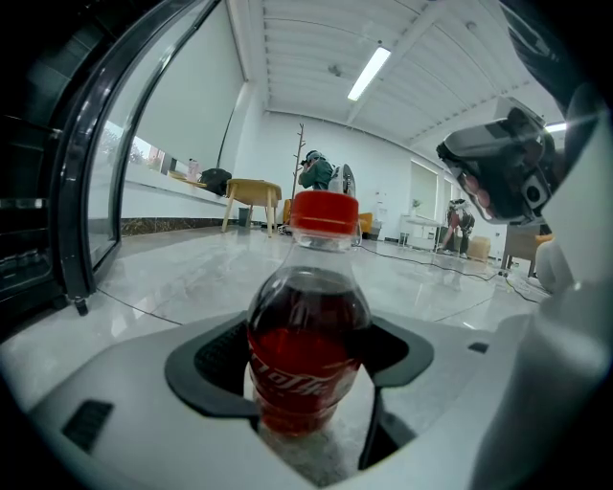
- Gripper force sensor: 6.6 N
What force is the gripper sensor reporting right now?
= 6.6 N
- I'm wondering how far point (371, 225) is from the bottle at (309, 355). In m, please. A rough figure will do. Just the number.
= 3.0
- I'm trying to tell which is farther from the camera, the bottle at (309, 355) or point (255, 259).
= point (255, 259)
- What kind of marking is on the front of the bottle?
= White script lettering
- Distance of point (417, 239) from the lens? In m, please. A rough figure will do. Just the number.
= 2.0
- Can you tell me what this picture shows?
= A gripper is around a clear plastic bottle of dark drink with a red cap, in a bright white room with a shiny tiled floor, a yellow chair and people in the background.
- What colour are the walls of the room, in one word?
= White
